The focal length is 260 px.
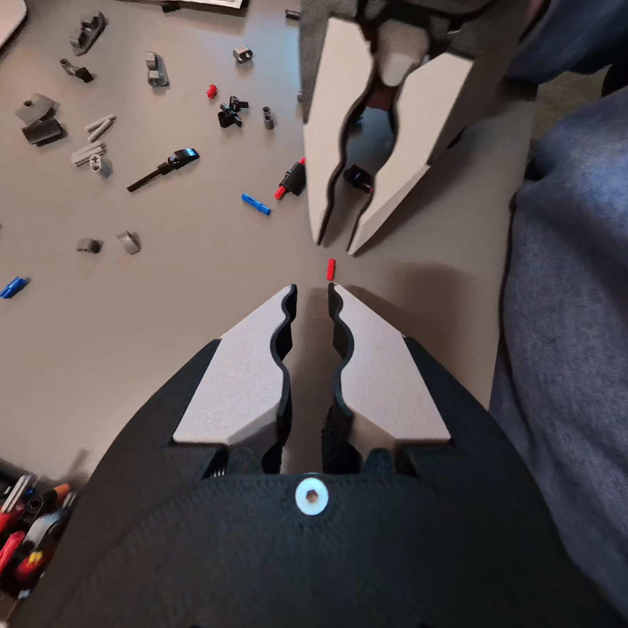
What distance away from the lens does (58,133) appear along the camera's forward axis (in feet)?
0.680

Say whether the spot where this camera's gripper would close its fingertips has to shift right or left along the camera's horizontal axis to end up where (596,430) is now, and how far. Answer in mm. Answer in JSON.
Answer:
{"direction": "right", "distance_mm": 131}

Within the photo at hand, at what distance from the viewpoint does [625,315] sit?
121mm

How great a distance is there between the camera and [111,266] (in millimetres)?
183

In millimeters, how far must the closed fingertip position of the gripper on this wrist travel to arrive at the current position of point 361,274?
51

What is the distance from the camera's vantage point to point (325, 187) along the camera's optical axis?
0.497 feet

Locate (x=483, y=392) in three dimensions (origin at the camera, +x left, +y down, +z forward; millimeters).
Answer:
(-110, 50, 170)

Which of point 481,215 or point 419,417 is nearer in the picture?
point 419,417

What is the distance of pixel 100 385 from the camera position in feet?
0.534

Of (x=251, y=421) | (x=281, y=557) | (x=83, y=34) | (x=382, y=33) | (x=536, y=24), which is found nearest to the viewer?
(x=281, y=557)

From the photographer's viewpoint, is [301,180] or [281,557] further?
[301,180]

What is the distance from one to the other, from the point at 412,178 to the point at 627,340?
4.87 inches

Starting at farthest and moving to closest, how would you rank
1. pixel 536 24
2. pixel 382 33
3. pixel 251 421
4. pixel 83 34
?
pixel 83 34, pixel 536 24, pixel 382 33, pixel 251 421

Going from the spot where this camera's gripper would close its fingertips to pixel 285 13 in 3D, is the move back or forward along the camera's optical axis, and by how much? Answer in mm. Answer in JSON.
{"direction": "forward", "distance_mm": 94}

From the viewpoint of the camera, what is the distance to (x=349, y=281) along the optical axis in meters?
0.186

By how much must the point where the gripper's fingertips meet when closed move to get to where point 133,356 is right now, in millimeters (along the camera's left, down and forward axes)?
(115, 43, 17)

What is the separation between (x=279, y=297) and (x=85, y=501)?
85mm

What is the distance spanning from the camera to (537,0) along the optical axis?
0.152m

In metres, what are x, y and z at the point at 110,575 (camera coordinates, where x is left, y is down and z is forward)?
(0.031, 0.040, 0.040)

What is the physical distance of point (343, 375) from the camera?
80 mm

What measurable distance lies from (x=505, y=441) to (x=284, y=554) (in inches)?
2.15

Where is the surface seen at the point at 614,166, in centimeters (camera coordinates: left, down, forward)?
(-15.2, -7.4, 13.3)

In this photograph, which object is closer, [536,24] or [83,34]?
[536,24]

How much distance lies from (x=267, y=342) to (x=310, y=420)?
0.091 metres

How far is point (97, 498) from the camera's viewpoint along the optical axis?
0.172 ft

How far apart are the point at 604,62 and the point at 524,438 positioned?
1.010 feet
